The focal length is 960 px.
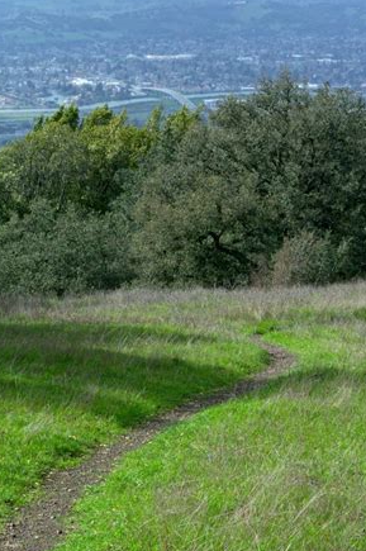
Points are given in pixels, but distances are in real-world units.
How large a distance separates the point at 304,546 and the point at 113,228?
41.3 m

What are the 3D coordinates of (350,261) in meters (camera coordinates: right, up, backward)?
(7.67, 0.64, -44.11)

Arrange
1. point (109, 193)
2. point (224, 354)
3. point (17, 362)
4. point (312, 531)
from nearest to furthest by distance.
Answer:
point (312, 531) → point (17, 362) → point (224, 354) → point (109, 193)

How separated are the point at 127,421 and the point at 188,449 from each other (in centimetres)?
254

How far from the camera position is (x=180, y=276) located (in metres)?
40.6

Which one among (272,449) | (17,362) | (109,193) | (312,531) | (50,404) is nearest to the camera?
(312,531)

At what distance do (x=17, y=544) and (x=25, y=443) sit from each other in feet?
10.1

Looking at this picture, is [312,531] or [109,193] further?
[109,193]

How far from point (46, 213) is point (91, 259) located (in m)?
7.49

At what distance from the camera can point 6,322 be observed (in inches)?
843

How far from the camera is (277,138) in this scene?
142 ft

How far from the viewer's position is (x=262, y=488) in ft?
30.0

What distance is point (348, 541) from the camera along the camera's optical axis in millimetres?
8143

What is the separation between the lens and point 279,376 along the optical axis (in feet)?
58.7

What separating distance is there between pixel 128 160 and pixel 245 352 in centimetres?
5106

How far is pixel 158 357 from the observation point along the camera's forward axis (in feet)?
60.2

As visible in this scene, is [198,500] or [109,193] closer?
[198,500]

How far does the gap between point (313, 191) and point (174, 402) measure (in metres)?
28.7

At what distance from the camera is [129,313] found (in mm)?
24429

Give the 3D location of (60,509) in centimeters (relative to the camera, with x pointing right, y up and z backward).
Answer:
(-126, -241, -982)

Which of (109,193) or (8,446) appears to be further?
(109,193)

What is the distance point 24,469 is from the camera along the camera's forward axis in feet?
35.8

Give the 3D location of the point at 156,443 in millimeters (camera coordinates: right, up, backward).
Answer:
(-351, -2219, -12608)
